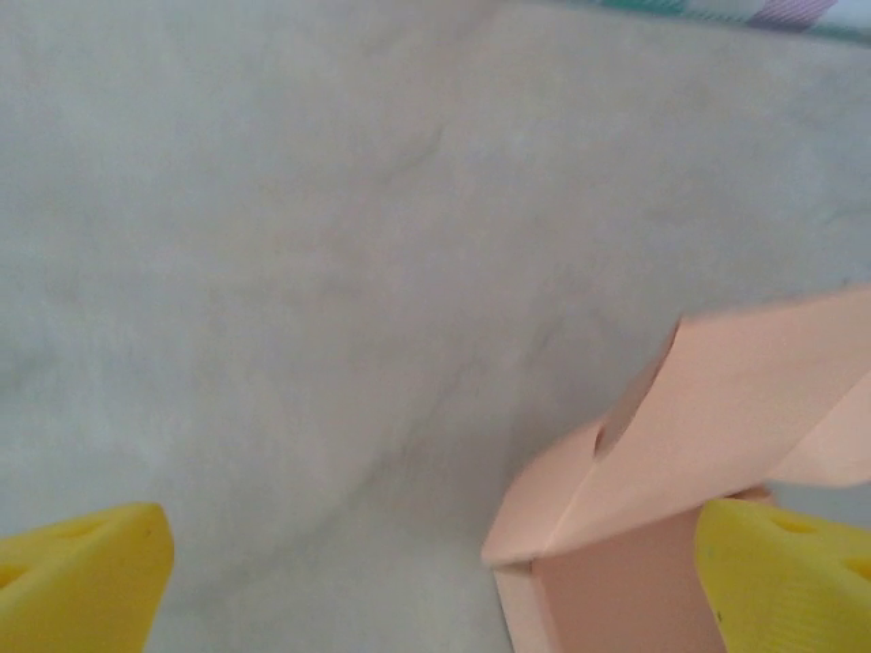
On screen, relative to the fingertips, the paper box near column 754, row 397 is higher.
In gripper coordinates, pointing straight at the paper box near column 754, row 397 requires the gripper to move down.
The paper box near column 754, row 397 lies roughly 15.5 cm from the fingertips.
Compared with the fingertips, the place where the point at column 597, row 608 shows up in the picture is lower.
